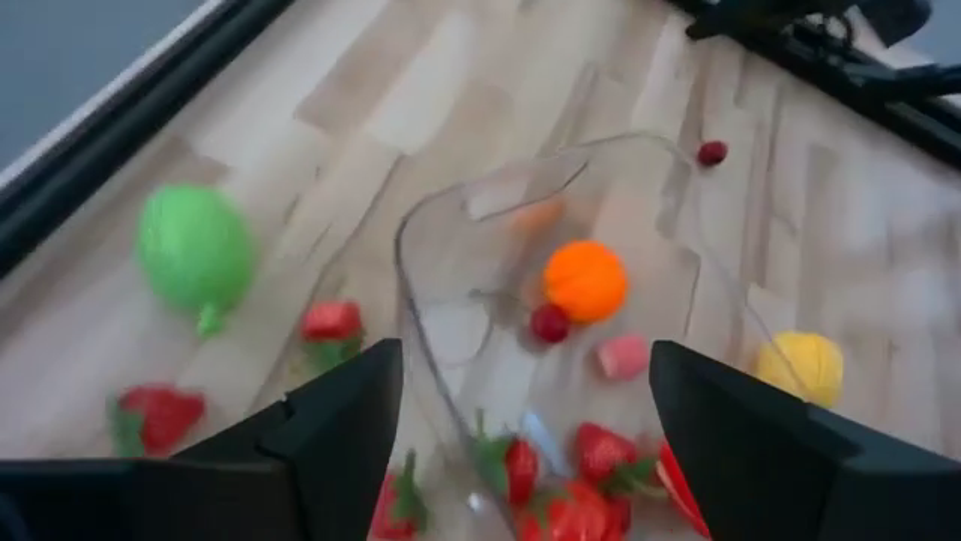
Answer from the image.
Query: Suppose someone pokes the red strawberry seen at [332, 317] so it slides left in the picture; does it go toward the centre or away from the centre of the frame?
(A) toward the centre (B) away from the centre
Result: B
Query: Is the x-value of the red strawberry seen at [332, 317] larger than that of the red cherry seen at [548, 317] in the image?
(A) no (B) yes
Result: A
